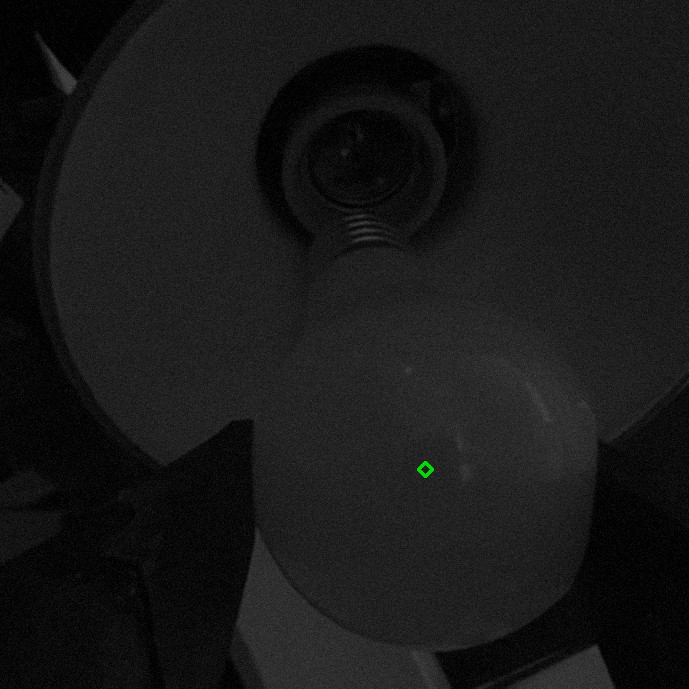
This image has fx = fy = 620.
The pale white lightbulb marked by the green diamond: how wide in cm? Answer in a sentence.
For the pale white lightbulb marked by the green diamond, the width is 4.9 centimeters.
